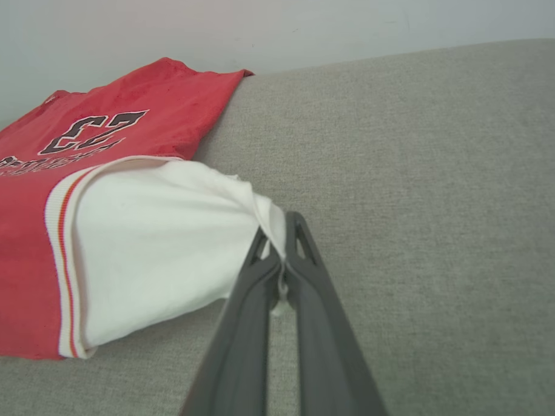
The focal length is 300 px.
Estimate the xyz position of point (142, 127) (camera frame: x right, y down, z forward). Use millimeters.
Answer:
(-132, -79, 287)

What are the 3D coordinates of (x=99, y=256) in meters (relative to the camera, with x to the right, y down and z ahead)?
(-0.084, 0.023, 0.139)

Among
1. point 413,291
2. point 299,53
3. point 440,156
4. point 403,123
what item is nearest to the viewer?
point 413,291

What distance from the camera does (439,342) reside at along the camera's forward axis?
0.144 m

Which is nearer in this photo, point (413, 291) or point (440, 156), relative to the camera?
point (413, 291)

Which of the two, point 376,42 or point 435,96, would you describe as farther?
point 376,42

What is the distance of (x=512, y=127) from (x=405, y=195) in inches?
4.30

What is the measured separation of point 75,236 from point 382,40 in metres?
0.481

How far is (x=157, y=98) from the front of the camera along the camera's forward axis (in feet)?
1.101

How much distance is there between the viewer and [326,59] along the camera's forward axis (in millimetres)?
474

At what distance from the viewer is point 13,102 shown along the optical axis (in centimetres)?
60.0

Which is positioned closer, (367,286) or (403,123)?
(367,286)

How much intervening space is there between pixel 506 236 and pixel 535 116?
4.76 inches

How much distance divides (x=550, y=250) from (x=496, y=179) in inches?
2.12

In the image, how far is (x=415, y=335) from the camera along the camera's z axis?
147 millimetres

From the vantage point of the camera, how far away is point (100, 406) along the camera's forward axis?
0.505ft

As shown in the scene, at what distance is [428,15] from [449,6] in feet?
0.090

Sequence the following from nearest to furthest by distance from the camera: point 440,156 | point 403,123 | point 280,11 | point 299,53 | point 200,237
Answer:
point 200,237 < point 440,156 < point 403,123 < point 280,11 < point 299,53

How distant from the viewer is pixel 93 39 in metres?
0.483

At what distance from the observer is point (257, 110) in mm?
286

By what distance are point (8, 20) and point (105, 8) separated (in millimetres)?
182

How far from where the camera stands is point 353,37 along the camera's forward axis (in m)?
0.446

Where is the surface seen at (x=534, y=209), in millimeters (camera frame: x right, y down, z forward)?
(156, 1, 174)
